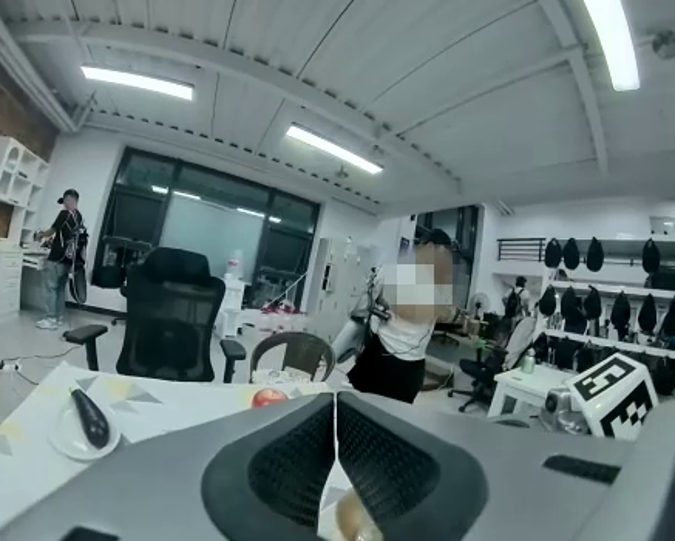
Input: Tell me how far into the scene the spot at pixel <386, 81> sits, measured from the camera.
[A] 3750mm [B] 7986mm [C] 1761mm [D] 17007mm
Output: C
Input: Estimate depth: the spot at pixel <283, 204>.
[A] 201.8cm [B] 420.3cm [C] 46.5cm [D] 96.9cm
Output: B
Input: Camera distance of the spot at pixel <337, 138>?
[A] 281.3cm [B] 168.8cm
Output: A
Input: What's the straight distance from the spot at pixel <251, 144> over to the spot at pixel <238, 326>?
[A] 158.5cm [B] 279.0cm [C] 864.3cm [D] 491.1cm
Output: B
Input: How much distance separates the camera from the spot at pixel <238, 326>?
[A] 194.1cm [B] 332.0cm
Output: B
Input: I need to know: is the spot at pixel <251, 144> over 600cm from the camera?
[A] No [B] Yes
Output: A
